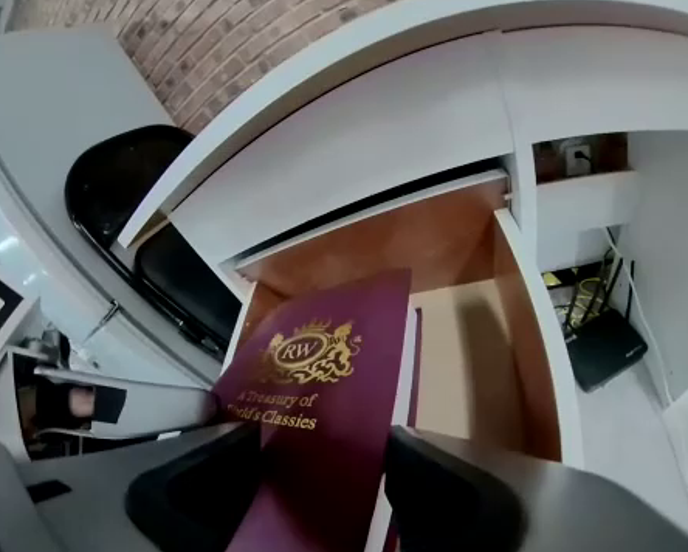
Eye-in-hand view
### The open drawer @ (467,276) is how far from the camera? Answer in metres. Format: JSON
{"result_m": 0.250}

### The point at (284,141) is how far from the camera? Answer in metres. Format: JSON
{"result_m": 0.157}

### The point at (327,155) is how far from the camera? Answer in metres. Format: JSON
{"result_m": 0.161}

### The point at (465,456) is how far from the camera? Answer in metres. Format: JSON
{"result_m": 0.051}

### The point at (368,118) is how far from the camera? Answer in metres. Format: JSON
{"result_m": 0.141}

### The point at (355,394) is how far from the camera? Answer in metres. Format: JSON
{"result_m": 0.094}

